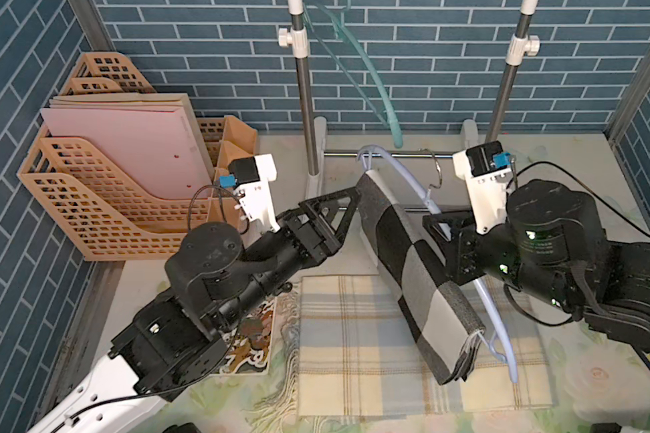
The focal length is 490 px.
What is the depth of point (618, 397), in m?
0.84
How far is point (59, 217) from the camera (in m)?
0.89
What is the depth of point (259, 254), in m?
0.53
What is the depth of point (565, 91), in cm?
117.9
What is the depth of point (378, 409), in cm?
81.7
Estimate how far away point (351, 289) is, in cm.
94.7
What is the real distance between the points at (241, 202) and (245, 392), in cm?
45.6
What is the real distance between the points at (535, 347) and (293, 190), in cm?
59.2
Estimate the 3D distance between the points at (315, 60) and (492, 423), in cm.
68.6
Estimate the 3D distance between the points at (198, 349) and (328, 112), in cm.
82.3
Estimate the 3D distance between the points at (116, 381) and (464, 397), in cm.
57.9
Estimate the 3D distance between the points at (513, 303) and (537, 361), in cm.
39.3
